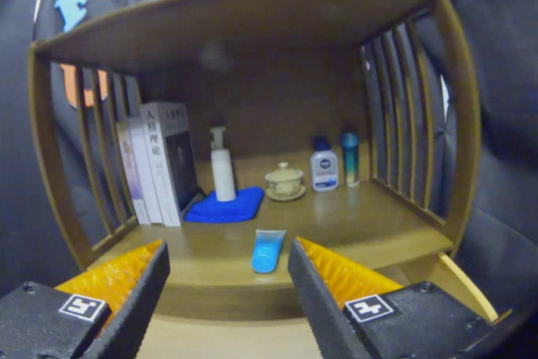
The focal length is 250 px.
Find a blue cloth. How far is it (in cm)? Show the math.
Pixel: (212, 212)
Edge pixels: (187, 212), (260, 202)
Span in the image = √((260 - 187)² + (212 - 202)²) = 74 px
True span ≈ 14.7 cm
Distance from the camera = focal length · true span / span in the image = 250 · 14.7 / 74 = 49.7 cm
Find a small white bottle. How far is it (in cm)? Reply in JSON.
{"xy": [323, 159], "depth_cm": 51.3}
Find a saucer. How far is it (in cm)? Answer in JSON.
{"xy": [278, 198], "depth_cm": 51.0}
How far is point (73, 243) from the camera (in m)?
0.280
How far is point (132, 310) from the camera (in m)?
0.071
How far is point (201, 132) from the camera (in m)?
0.564
